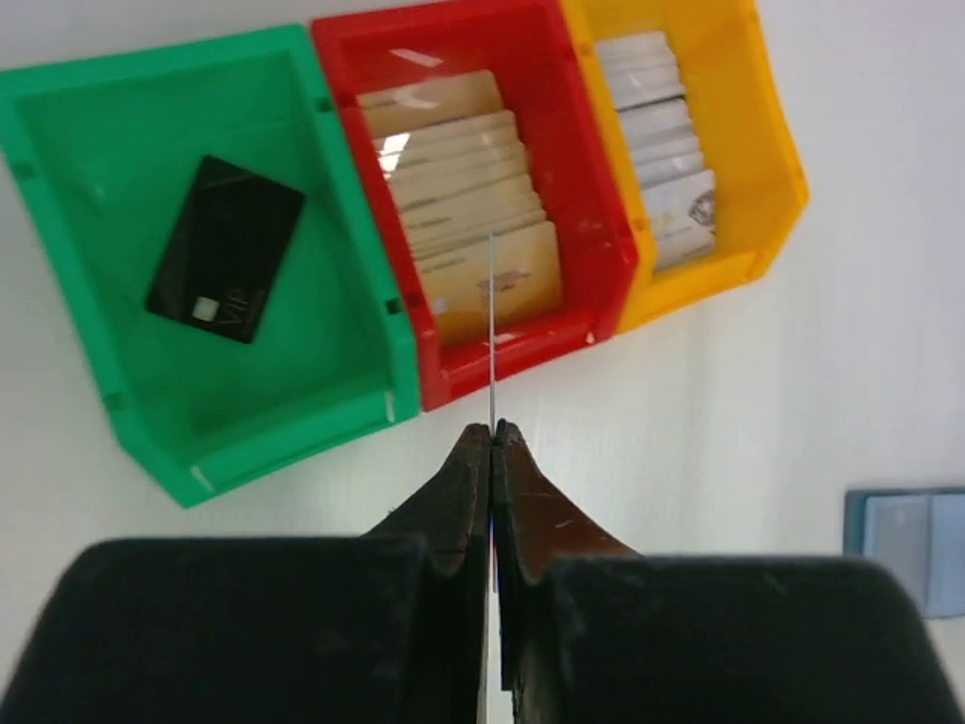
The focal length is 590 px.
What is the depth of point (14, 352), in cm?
27.6
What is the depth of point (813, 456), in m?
0.433
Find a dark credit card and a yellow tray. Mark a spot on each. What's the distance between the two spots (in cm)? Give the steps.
Dark credit card: pixel (238, 217), depth: about 30.1 cm
Yellow tray: pixel (715, 36), depth: about 33.7 cm
Offset in the image plane: about 28.3 cm
Depth offset = 33.7 - 30.1 = 3.6 cm
Distance = sqrt(offset in the image plane^2 + depth offset^2) = sqrt(28.3^2 + 3.6^2) = 28.5 cm
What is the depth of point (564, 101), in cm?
29.1
